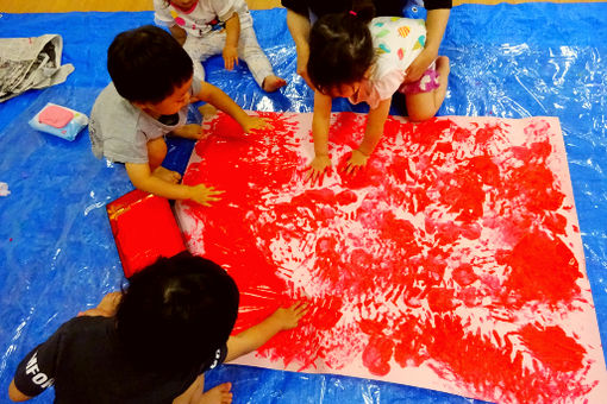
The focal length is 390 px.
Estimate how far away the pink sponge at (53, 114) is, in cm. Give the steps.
Edges: (40, 111), (71, 120)
Actual size ≈ 12.2 cm
Size in the image = √((71 - 40)² + (120 - 111)²) = 32 px
Depth = focal length · actual size / size in the image = 390 · 12.2 / 32 = 148.7 cm
